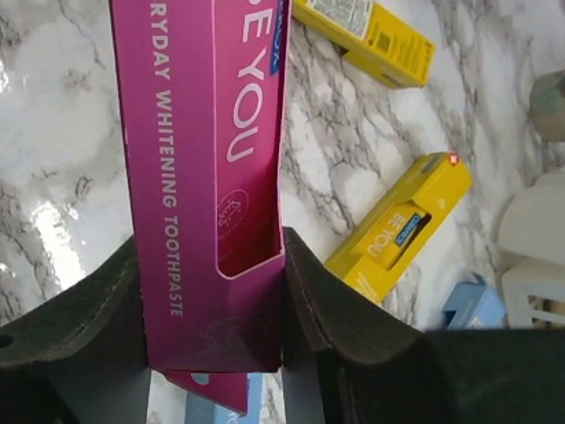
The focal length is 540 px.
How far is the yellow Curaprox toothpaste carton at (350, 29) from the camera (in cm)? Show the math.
Actual size ≈ 3.9 cm
Edge pixels: (339, 45), (371, 2)
Size in pixels = √((371 − 339)² + (45 − 2)²) = 54 px
Depth = focal length × actual size / size in pixels = 540 × 3.9 / 54 = 39.0 cm
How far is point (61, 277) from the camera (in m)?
0.306
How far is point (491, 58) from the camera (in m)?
0.531
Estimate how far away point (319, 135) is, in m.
0.410
